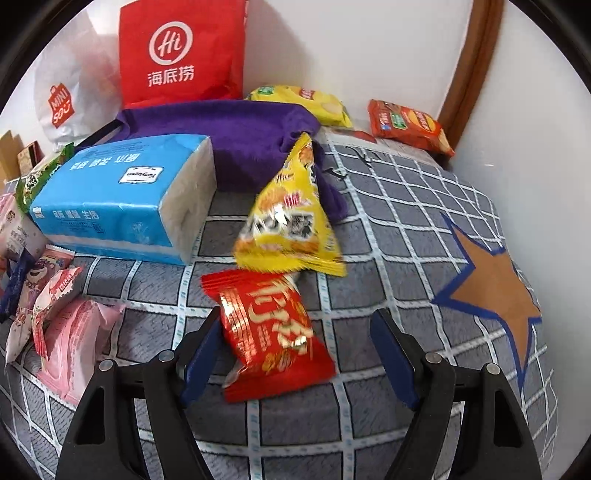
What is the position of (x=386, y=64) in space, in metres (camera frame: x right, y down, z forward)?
(0.179, -0.388, 0.328)

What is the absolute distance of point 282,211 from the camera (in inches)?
4.77

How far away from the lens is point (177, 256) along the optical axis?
4.83 inches

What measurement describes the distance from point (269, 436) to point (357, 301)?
3.60 inches

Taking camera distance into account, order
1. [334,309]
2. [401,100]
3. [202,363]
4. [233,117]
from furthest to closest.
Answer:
[401,100], [233,117], [334,309], [202,363]

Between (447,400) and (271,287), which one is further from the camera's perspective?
(271,287)

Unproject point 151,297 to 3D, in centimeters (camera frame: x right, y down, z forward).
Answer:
(-9.0, 2.8, 11.5)

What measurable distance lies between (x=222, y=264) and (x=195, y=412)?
90 mm

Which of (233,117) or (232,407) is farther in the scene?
(233,117)

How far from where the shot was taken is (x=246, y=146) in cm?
23.8

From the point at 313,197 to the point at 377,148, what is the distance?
0.251m

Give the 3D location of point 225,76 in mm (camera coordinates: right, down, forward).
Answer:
(-118, -276, 266)

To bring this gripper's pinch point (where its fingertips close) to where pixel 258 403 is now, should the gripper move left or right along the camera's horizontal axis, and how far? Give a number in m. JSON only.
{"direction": "left", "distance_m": 0.021}

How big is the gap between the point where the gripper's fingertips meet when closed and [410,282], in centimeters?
7.9

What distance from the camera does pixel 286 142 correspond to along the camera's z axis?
0.654 feet

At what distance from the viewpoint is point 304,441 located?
0.250ft

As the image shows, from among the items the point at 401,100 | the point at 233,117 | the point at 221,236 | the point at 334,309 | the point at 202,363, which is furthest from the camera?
the point at 401,100

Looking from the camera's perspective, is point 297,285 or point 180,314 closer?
point 180,314

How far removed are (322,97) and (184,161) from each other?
1.125 feet

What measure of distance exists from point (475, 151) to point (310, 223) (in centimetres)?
48.2

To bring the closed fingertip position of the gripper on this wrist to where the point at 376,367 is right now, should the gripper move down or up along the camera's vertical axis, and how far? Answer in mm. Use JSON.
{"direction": "down", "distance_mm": 26}

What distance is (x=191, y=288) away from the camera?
0.124 m

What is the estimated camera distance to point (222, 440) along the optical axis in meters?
0.071

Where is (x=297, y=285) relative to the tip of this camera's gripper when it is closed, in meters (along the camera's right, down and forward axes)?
(-0.003, -0.016, 0.007)

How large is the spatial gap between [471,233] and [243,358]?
10.26 inches

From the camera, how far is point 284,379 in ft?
0.303

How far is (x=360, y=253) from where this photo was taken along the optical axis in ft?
0.517
